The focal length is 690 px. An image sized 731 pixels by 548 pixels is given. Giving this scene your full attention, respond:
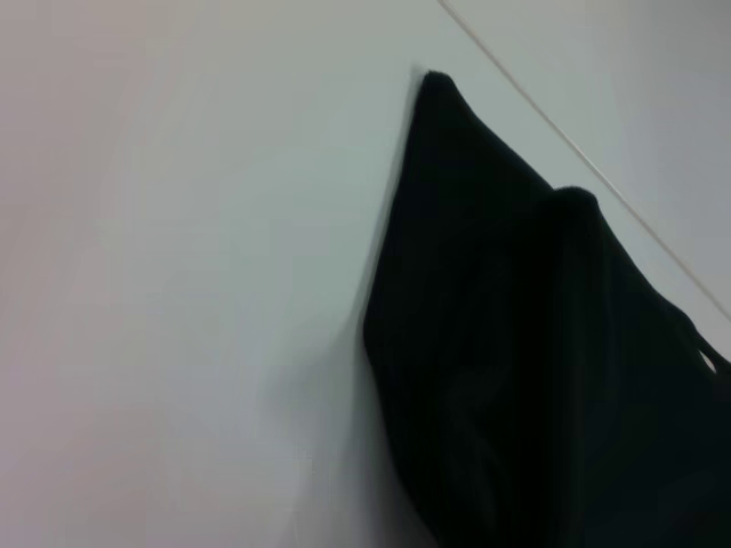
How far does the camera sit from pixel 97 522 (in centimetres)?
15.1

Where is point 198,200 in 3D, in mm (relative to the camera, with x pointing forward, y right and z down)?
(199, -46, -22)

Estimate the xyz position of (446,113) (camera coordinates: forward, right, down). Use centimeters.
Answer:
(30.4, 3.8, -7.2)

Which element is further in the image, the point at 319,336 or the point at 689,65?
the point at 689,65

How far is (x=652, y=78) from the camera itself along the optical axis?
0.524 metres

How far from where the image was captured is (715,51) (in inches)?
27.29

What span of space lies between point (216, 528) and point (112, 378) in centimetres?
4.4

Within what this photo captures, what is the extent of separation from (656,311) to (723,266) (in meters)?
0.149

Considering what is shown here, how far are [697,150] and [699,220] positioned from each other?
0.083 metres

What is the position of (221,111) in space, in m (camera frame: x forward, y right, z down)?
(0.217, -0.043, -0.052)

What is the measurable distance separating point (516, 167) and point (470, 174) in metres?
0.034

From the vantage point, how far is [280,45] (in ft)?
0.813

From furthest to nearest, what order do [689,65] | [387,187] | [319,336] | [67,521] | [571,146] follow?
[689,65], [571,146], [387,187], [319,336], [67,521]

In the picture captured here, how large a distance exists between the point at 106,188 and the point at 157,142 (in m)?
0.024

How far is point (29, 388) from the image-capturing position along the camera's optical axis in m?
0.152

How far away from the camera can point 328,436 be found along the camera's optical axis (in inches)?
8.06

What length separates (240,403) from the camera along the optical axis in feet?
0.615

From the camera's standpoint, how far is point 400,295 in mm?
248

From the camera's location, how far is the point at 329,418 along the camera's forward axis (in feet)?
0.680

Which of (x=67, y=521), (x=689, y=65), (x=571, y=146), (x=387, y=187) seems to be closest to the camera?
(x=67, y=521)

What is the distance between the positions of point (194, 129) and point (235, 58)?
37 mm

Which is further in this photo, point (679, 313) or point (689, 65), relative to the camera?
point (689, 65)

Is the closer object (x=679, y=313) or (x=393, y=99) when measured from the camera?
(x=393, y=99)
